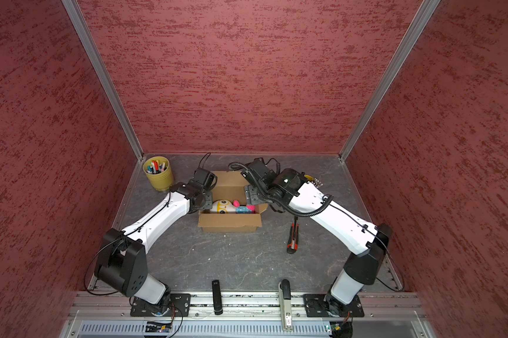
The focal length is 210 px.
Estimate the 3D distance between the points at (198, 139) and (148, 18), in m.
0.56
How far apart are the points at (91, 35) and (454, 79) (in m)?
1.23
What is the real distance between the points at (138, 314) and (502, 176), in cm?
112.4
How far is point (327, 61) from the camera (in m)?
0.86
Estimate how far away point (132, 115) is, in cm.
106.5
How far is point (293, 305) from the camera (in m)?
0.77
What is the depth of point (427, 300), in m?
0.74
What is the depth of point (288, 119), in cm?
107.1
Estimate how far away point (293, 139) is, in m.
1.18
